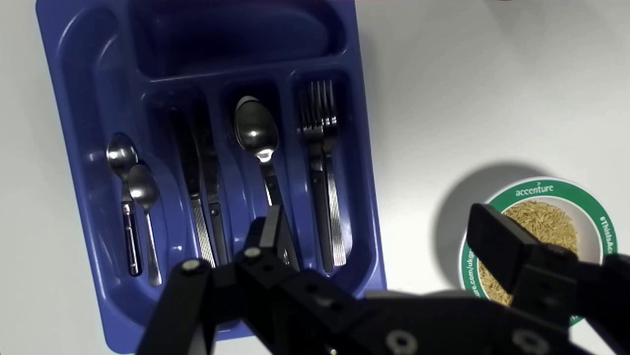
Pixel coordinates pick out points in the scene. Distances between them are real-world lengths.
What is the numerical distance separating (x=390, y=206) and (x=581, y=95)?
0.800 ft

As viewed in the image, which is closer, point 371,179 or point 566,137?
point 371,179

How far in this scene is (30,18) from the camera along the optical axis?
34.5 cm

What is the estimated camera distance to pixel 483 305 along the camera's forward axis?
85 millimetres

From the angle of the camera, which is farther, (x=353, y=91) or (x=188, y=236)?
(x=188, y=236)

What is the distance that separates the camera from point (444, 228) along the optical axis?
0.380m

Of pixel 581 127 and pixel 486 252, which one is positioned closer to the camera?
pixel 486 252

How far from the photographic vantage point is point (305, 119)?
352 millimetres

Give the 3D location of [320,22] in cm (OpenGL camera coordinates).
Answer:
(1.1, 15.9, -34.7)

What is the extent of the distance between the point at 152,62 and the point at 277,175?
169 millimetres

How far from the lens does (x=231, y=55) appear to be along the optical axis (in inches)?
14.00

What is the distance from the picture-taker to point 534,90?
1.214 ft

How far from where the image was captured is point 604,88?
1.224 feet

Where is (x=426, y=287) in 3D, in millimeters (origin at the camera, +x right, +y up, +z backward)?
(134, -126, -385)

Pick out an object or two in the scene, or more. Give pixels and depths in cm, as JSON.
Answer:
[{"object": "blue cutlery tray", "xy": [368, 187], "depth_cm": 33.3}, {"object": "large silver-headed spoon", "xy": [256, 127], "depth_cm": 34.0}, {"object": "shallow bowl", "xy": [578, 202], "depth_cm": 33.6}]

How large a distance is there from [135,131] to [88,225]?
0.337 ft

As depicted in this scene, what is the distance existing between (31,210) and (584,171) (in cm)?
61.1

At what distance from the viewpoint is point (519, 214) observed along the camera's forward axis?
13.75 inches
